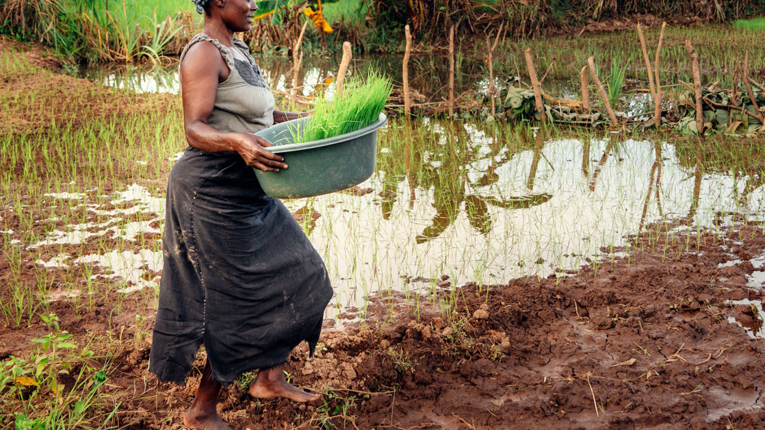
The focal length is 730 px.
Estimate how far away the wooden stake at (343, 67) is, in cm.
449.2
